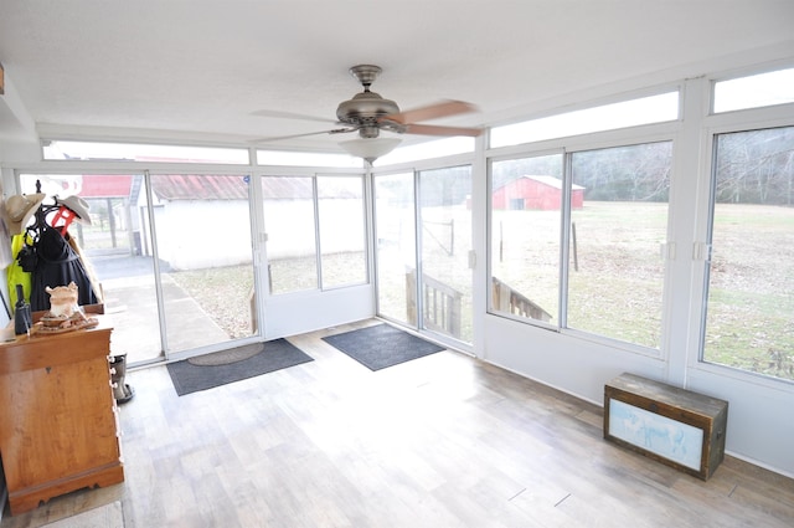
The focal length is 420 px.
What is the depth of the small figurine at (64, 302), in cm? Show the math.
Edges: (61, 286), (66, 318)
True size ≈ 20.1 cm
Size in the image = sqrt((66 - 61)^2 + (318 - 286)^2) = 32 px
Distance = focal length * true size / size in the image = 420 * 20.1 / 32 = 263.8 cm
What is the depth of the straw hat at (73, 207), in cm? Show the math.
Edges: (57, 198), (91, 224)
True size ≈ 35.7 cm
Size in the image = sqrt((91 - 57)^2 + (224 - 198)^2) = 43 px
Distance = focal length * true size / size in the image = 420 * 35.7 / 43 = 348.7 cm
